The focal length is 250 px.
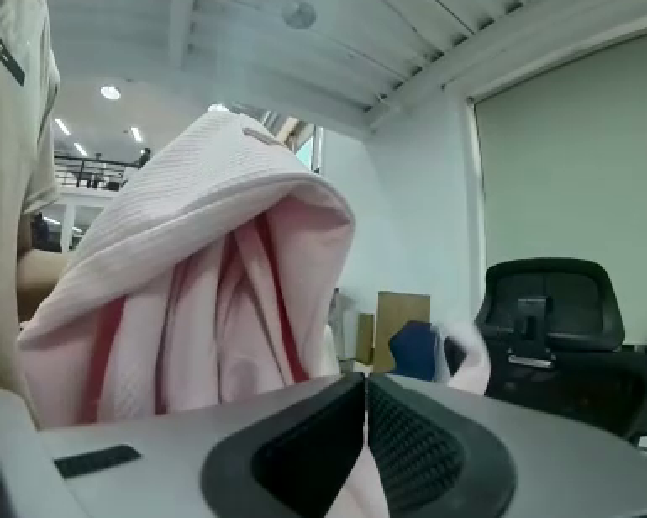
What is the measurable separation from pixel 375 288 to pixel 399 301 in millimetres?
361

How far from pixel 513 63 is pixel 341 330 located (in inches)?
107.51

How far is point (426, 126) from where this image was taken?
6.119 ft

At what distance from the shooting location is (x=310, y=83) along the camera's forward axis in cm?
213.4

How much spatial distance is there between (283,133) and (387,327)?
582.8 centimetres

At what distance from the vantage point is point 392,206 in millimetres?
2239

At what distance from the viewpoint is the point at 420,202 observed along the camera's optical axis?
6.334 ft

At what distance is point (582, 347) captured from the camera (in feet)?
1.05

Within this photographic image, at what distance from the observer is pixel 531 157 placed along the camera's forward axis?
1268 millimetres

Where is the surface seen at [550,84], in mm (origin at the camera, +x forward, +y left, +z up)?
(1069, -1485, 1174)

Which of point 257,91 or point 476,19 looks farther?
point 257,91

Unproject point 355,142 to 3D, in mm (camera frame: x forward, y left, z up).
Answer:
(2828, -355, 1393)

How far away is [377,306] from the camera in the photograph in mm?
2352

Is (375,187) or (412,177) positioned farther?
(375,187)

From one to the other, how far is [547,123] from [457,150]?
25.96 inches

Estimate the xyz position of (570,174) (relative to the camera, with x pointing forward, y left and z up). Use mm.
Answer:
(1055, -1477, 505)

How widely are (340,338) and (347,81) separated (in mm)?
2513

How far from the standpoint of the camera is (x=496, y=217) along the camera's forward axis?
5.014 ft

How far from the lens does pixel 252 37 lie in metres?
1.60

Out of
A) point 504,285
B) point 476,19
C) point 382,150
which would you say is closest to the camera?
point 504,285

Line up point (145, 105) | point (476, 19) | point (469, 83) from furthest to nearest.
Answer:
point (145, 105) → point (469, 83) → point (476, 19)

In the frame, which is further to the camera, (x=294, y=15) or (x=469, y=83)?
(x=469, y=83)

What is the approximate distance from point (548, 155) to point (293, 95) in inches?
85.64
